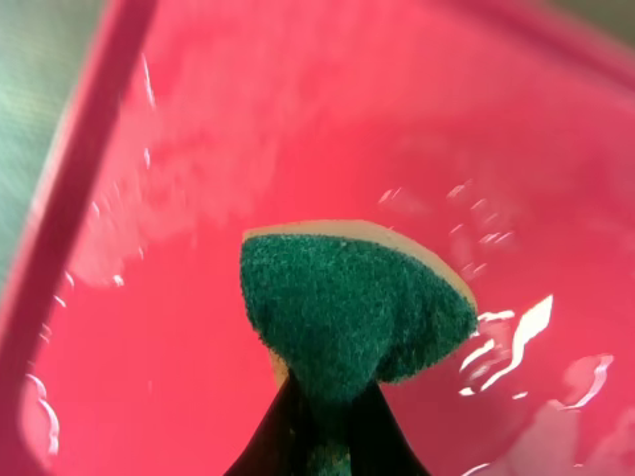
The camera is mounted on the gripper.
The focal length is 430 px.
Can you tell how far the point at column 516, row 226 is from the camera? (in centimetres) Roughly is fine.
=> 23 cm
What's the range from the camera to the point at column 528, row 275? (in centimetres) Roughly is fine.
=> 24 cm
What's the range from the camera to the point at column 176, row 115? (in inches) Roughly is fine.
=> 8 in
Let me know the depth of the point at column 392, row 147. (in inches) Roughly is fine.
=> 9 in
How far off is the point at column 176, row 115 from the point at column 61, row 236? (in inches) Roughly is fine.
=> 3 in
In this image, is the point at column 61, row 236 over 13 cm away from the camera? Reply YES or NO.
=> YES
